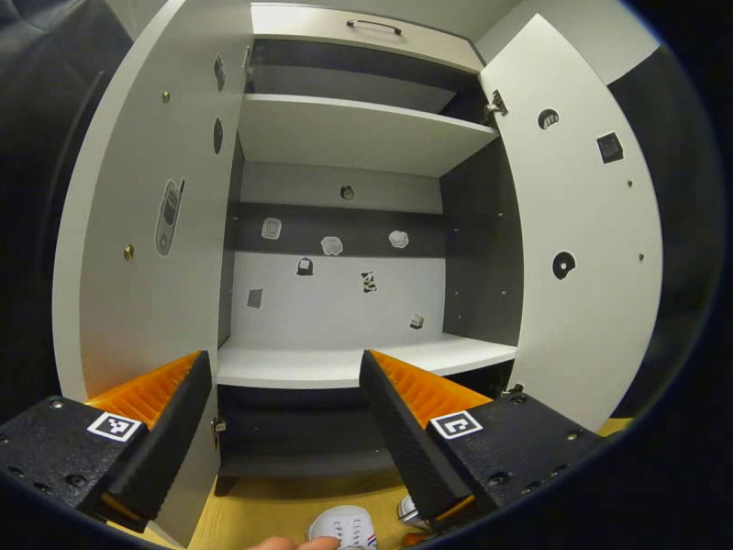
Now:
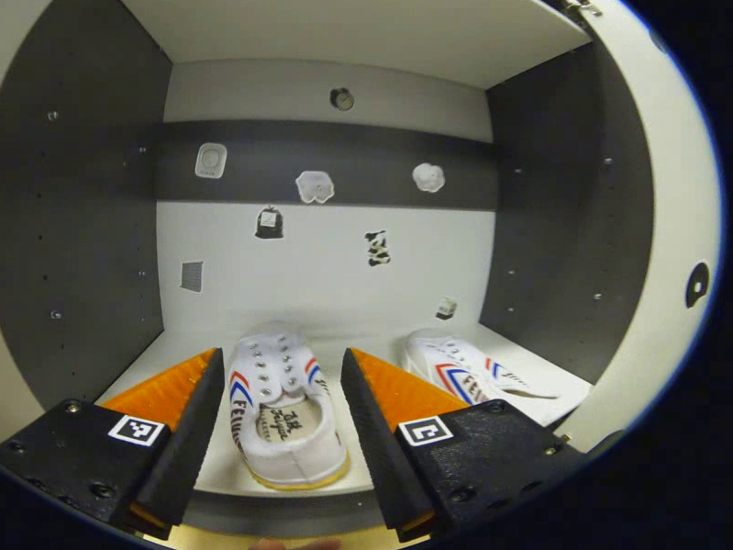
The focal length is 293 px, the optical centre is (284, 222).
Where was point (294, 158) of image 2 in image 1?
[320, 228]
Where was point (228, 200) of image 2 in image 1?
[280, 252]
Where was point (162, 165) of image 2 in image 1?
[241, 229]
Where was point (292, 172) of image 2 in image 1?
[318, 237]
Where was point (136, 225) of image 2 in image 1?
[229, 262]
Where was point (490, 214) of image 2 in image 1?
[441, 260]
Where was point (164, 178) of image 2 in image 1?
[241, 237]
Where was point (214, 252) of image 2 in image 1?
[270, 284]
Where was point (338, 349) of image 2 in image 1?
[353, 350]
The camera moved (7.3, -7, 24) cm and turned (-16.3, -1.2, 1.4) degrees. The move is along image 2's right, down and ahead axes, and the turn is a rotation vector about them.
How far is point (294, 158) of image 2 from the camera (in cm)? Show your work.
Match in image 1: (320, 228)
Lens distortion: too large to triangulate
Depth by eye ~ 34.9 cm
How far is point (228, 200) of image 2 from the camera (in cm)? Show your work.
Match in image 1: (280, 252)
Lens distortion: small
Without the rotation = (280, 252) rotated by (16.3, 1.2, -1.4) degrees = (286, 168)
Parallax in x = 286 - 228 = 58 px
Pixels from centre = 286 - 284 = 2 px
Depth = (focal length * move right - pixels from centre * move ahead) / parallax = (293 * 7.3 - 2 * 24) / 58 = (2138.9 - 48) / 58 = 2090.9 / 58 = 36.1 cm
